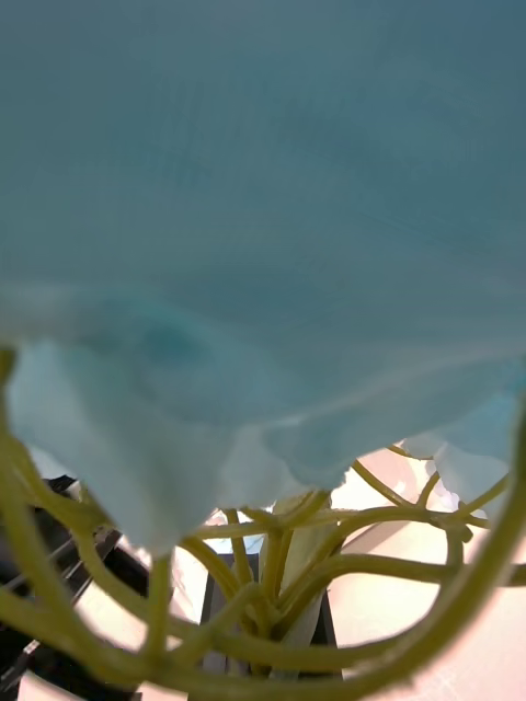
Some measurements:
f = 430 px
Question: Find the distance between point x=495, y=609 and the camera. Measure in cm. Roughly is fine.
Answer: 44 cm

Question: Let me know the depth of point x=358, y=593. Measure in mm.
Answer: 513 mm

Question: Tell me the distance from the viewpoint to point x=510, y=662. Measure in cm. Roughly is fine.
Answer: 39 cm

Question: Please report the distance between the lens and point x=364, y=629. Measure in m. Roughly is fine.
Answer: 0.47 m

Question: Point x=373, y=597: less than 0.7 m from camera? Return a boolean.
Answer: true

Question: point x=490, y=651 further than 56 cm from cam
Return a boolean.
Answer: false

